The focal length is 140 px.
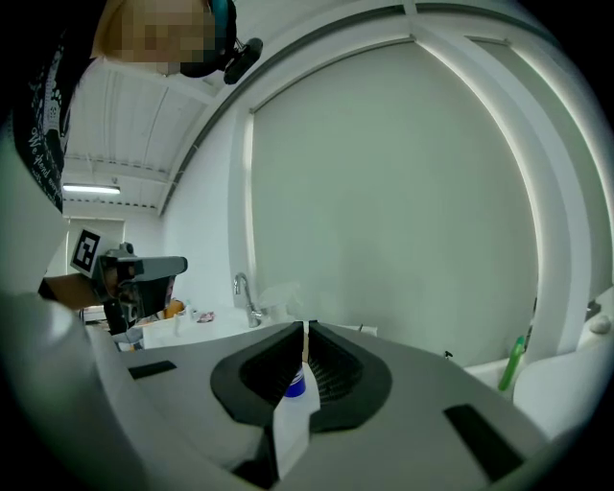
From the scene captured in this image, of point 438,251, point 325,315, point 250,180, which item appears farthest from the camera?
point 250,180

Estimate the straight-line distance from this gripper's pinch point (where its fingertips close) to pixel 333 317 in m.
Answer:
0.652

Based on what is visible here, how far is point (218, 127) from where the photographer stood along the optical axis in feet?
3.721

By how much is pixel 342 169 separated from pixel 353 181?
0.095 metres

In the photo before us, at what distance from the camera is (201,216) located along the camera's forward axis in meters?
1.075

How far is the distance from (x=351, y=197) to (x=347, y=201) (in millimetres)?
28

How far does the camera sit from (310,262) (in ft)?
2.425

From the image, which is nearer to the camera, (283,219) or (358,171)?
(358,171)

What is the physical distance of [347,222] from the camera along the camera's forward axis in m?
0.643

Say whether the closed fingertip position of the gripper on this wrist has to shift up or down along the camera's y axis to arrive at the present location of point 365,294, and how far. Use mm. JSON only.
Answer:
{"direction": "down", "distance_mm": 162}

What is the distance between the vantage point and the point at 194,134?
124.0 cm

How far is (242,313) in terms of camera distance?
0.744 metres

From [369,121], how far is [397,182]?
380mm

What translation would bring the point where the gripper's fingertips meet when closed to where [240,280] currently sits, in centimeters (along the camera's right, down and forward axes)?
(-26.5, 8.5, 43.7)

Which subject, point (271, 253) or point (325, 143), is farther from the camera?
point (271, 253)

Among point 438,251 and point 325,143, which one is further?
point 325,143

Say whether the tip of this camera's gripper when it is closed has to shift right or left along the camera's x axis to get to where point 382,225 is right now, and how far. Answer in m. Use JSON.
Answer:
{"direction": "right", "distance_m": 0.318}

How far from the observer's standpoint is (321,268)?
2.315 ft

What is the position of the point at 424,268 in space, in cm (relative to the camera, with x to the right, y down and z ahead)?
(45.9, 9.0, 47.8)

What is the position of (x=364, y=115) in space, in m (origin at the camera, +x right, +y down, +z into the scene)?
(0.297, -0.694, 0.585)

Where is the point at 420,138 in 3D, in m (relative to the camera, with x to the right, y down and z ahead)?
(0.503, -0.482, 0.459)

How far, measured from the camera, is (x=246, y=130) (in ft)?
3.282

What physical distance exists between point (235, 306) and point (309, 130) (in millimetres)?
1174

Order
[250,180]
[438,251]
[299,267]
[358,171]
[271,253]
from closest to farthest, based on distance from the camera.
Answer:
[438,251] → [358,171] → [299,267] → [271,253] → [250,180]

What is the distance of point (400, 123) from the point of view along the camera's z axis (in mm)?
498

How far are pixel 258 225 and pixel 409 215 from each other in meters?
0.862

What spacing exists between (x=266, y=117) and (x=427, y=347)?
6.103 feet
